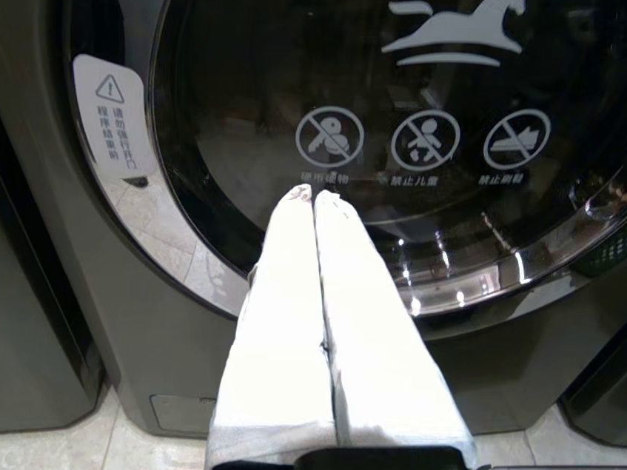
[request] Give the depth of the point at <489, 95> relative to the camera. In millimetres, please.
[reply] 369 mm.
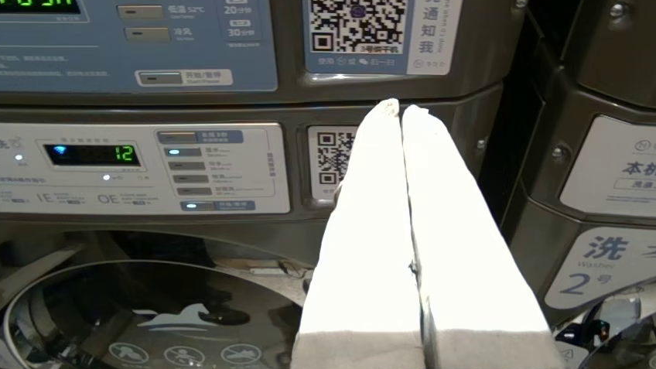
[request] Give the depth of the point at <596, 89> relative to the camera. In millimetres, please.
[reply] 364 mm.
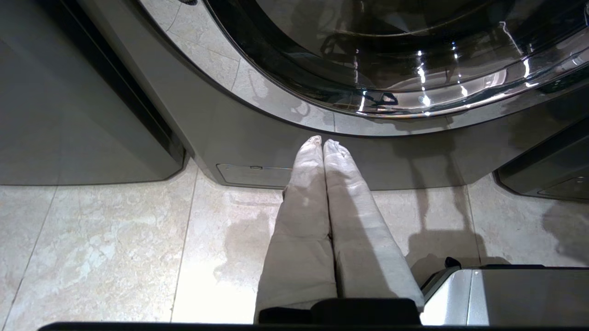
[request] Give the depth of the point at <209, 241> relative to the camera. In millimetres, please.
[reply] 684 mm.
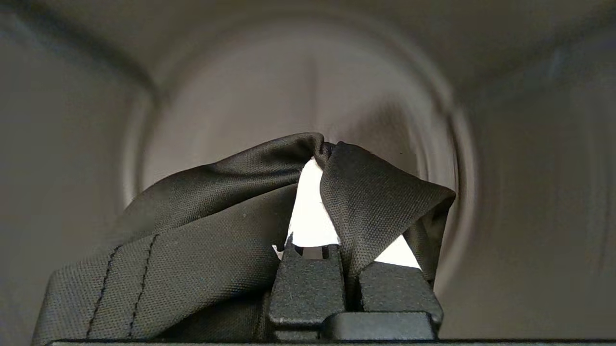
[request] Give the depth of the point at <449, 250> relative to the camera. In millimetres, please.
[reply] 554 mm.
